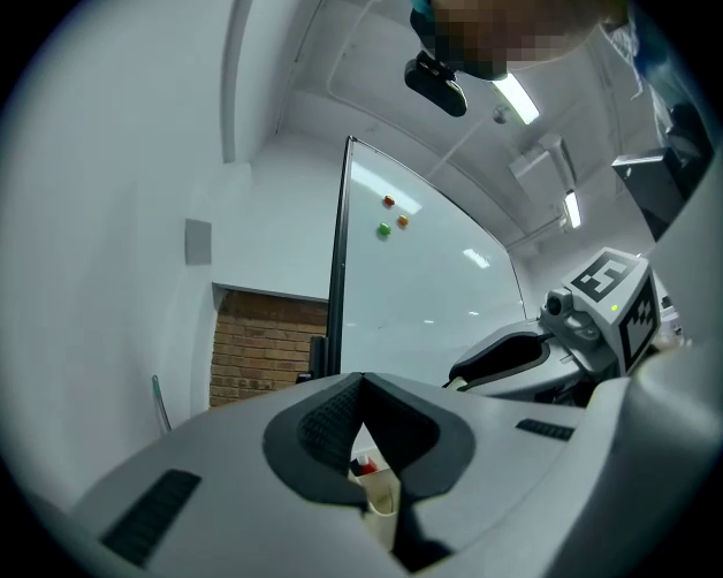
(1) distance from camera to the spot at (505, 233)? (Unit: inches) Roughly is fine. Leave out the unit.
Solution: 106
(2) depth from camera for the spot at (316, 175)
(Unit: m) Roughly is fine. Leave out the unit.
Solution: 1.27
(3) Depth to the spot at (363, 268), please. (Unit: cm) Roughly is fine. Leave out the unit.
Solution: 30
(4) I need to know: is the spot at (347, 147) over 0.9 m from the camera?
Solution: no
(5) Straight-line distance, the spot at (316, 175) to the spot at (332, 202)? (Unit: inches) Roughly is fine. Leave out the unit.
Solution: 12
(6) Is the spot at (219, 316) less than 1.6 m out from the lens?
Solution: yes
